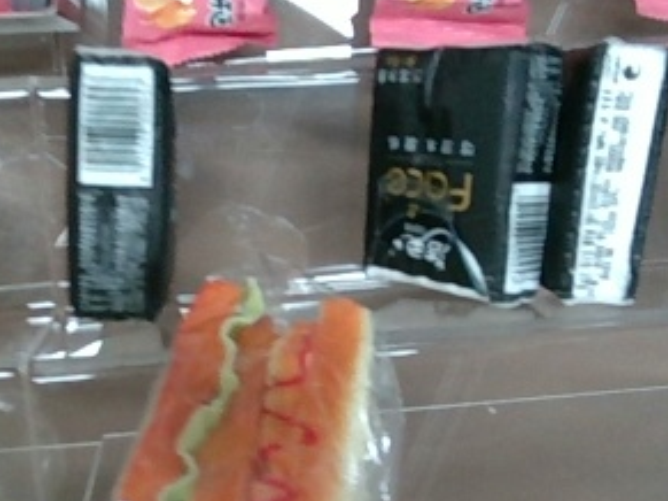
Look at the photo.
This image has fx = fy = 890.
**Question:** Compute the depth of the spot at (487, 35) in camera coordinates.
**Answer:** Somewhere near 34.5 centimeters.

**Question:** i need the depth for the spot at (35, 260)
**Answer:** 36.1 centimeters, roughly.

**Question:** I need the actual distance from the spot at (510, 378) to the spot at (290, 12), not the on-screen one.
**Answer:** I'd say 19.1 centimeters.

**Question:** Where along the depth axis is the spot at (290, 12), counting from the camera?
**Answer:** I'd estimate 38.2 centimeters.

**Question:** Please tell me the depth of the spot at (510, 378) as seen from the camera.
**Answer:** I'd say 41.9 centimeters.

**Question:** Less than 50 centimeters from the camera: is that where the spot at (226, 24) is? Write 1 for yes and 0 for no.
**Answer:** 1

